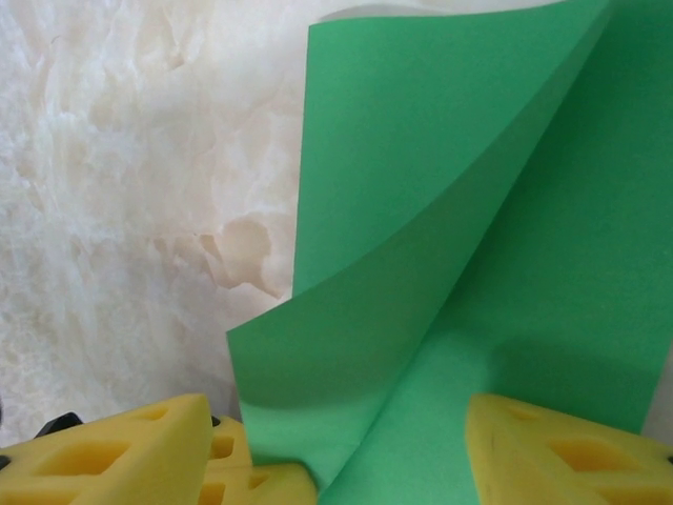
How far into the scene is the spot at pixel column 583, row 366, counting from the camera?
Answer:
Roughly 8.6 cm.
Where along the depth axis is the spot at pixel column 582, row 52, counting from the camera?
Answer:
It's roughly 7.8 cm from the lens.
quick q: the spot at pixel column 538, row 371 farther from cam than the spot at pixel column 54, row 482? Write 1 for yes and 0 for no.
Answer:
1
How far off is the spot at pixel column 545, row 74 from whoever took this picture?
Answer:
Roughly 8.2 cm from the viewpoint.
Estimate how far the spot at pixel column 583, row 366 lies from the spot at pixel column 54, row 482 in the physical scene.
Answer:
Close to 9.6 cm.
how far away is the spot at pixel column 625, row 435 from the spot at pixel column 545, row 74
Answer:
About 6.8 cm, straight-line.
For this image, determine the depth of the spot at pixel column 625, row 435.
Answer:
7.0 cm.
